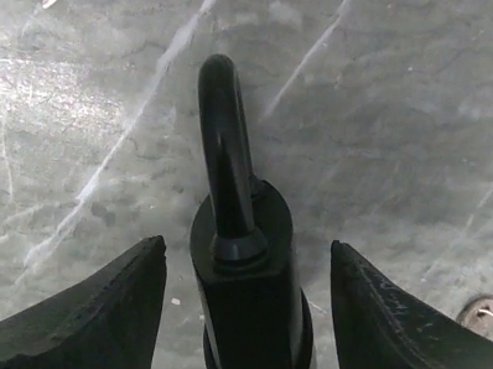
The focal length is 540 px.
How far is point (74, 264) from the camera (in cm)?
16.9
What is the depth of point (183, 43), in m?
0.140
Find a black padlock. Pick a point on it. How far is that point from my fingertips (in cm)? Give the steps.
Where the fingertips would meet: at (246, 250), depth ≈ 14.9 cm
Black padlock: at (253, 321), depth ≈ 11.5 cm
Forward = object depth - fingertip depth = 11.5 - 14.9 = -3.4 cm
Right of the fingertips ≈ 0.3 cm
Down from the fingertips ≈ 1.1 cm
Total distance = √(forward² + right² + down²) = √((-3.4)² + 0.3² + 1.1²) = 3.6 cm
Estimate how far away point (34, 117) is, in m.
0.146
